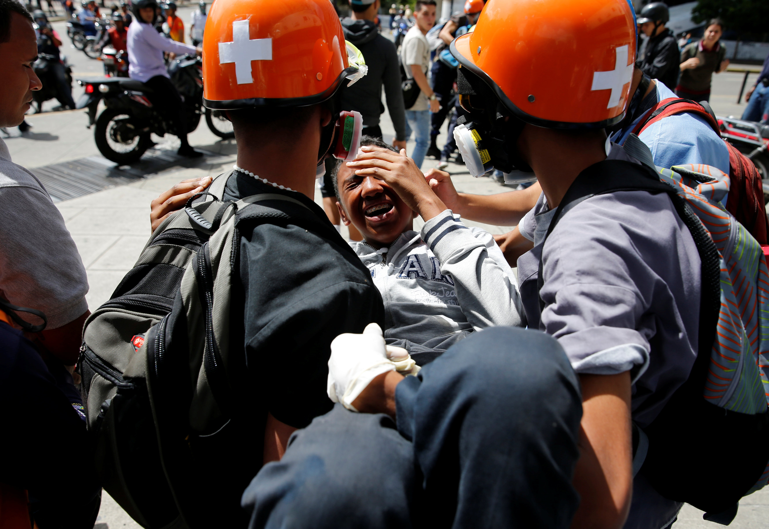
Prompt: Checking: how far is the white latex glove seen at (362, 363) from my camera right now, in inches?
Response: Looks like 44.9 inches.

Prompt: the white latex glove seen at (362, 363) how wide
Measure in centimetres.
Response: About 10.1 centimetres.

